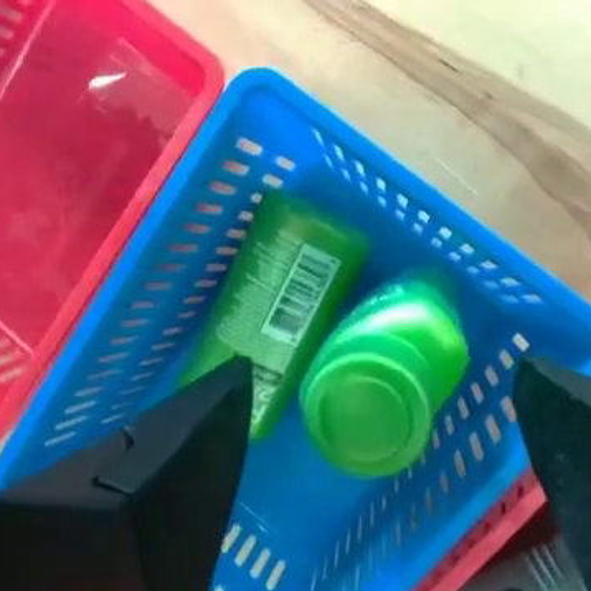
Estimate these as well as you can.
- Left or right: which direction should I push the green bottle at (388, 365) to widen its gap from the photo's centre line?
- right
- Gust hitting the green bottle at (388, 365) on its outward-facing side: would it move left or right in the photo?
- left
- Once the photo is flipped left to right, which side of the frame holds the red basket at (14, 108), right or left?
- right
